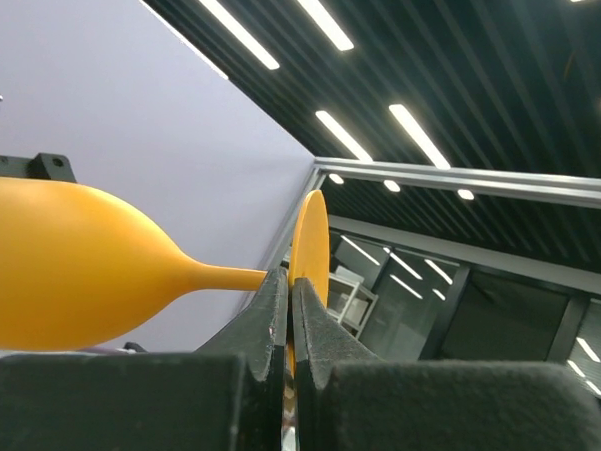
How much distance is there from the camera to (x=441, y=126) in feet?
9.589

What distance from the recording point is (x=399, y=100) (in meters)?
2.879

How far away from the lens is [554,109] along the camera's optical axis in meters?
2.364

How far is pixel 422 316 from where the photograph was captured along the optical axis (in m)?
4.502

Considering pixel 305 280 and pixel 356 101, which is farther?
pixel 356 101

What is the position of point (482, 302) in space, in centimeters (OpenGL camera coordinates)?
(179.0, -75.9, -427.8)

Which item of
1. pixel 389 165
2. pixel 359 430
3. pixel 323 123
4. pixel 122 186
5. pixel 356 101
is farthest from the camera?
pixel 323 123

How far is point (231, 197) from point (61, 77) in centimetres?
37.2

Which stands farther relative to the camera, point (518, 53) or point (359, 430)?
point (518, 53)

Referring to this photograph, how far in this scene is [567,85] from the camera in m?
2.187

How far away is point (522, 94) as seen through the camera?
7.774 ft

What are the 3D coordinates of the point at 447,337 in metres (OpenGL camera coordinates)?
(1.457, -1.113, -4.307)

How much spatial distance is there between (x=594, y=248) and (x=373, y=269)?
2.190 metres

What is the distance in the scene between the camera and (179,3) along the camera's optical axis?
305.5 centimetres

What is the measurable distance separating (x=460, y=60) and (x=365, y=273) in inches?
120.36

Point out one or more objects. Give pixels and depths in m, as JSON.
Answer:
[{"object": "bowl", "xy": [10, 263], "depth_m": 0.149}]

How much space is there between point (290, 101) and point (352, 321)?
2.432m

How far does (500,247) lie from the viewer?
4212mm
